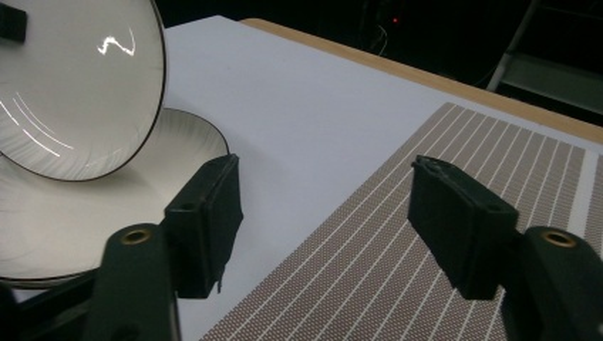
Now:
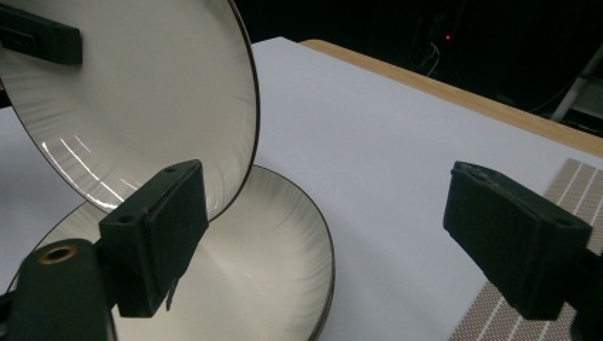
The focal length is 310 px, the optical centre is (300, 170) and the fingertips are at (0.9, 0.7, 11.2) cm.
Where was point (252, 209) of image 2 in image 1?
[174, 145]
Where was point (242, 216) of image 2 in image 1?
[165, 151]
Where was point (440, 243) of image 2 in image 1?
[342, 174]
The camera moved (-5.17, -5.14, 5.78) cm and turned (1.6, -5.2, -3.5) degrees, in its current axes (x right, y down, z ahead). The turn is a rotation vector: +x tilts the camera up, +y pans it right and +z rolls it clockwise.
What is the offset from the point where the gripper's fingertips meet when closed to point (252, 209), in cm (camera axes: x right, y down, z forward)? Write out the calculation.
In image 1: (174, 145)
Lens distortion: small
Without the rotation = (174, 145) rotated by (-1.6, 5.2, 3.5) degrees = (207, 148)
Parallax in y = 148 − 209 = -61 px
Pixels from centre = 148 − 170 = -22 px
Depth = (focal length × move down − pixels from centre × move ahead) / parallax = (310 × (-5.14) − (-22) × 5.78) / (-61) = (-1593.4 − (-127.16)) / (-61) = -1466.24 / (-61) = 24.0 cm
Right of the camera = (x − centre x) × depth / focal length = (252 − 300) × 24.0 / 310 = -3.7 cm
Down from the camera = (y − centre y) × depth / focal length = (209 − 170) × 24.0 / 310 = 3.0 cm
Offset = (right, down, depth) − fingertips = (-3.7, 3.0, 24.0) − (0.9, 0.7, 11.2) = (-4.6, 2.3, 12.8) cm
Between the fingers? no
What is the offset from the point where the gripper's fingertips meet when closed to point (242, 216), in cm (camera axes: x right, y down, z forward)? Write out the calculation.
In image 1: (165, 151)
Lens distortion: small
Without the rotation = (165, 151) rotated by (-1.6, 5.2, 3.5) degrees = (199, 153)
Parallax in y = 153 − 216 = -63 px
Pixels from centre = 153 − 170 = -17 px
Depth = (focal length × move down − pixels from centre × move ahead) / parallax = (310 × (-5.14) − (-17) × 5.78) / (-63) = (-1593.4 − (-98.26)) / (-63) = -1495.14 / (-63) = 23.7 cm
Right of the camera = (x − centre x) × depth / focal length = (242 − 300) × 23.7 / 310 = -4.4 cm
Down from the camera = (y − centre y) × depth / focal length = (216 − 170) × 23.7 / 310 = 3.5 cm
Offset = (right, down, depth) − fingertips = (-4.4, 3.5, 23.7) − (0.9, 0.7, 11.2) = (-5.3, 2.8, 12.5) cm
Between the fingers? no
